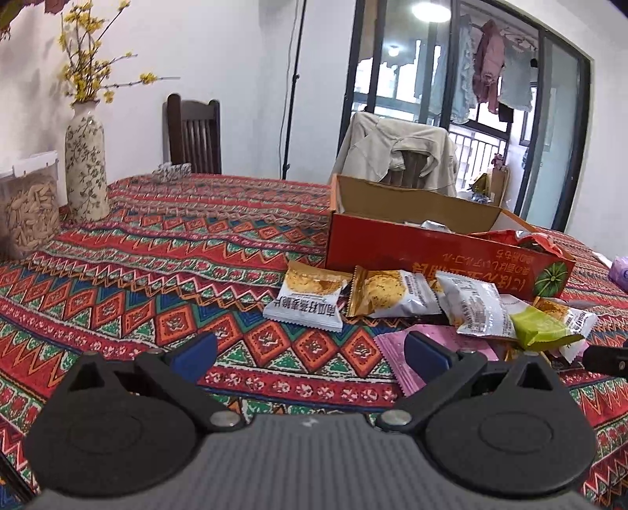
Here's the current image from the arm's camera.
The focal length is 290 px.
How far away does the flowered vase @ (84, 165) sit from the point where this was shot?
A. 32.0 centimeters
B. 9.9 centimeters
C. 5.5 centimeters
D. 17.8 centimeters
A. 32.0 centimeters

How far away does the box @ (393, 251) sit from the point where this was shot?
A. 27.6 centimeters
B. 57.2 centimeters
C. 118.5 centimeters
A. 27.6 centimeters

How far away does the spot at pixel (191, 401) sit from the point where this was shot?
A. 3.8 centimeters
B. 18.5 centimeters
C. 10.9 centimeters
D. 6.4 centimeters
D. 6.4 centimeters

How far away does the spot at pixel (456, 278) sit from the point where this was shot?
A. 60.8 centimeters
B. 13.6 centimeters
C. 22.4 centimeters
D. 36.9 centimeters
C. 22.4 centimeters

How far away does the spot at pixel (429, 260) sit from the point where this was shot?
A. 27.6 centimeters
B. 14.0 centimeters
A. 27.6 centimeters

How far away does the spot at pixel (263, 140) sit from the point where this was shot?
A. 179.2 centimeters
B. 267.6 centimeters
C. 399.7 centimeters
A. 179.2 centimeters

